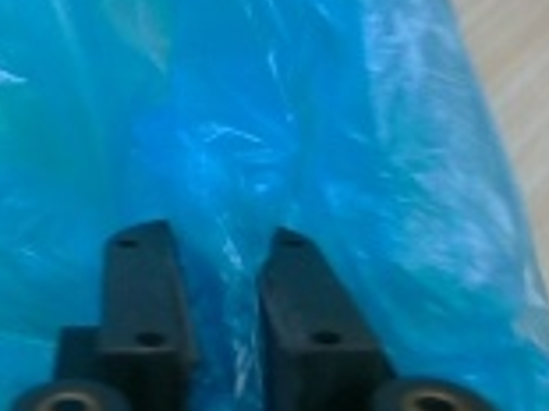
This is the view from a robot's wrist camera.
Prompt: Is point (x=405, y=409) farther from the camera than point (x=93, y=122)? True or false?
Response: False

Prompt: Point (x=405, y=409) is how far from point (x=93, y=122)? A rough figure will do.
Response: 8 cm

Prompt: what is distance between point (x=54, y=69) and point (x=86, y=104)
A rough figure will do.
Response: 1 cm

Prompt: From this vantage point, how far off is point (x=86, y=104)? A rough figure will do.
Response: 13 cm

Prompt: What distance separates point (x=54, y=69) from the camera? A rough figure will do.
Response: 13 cm

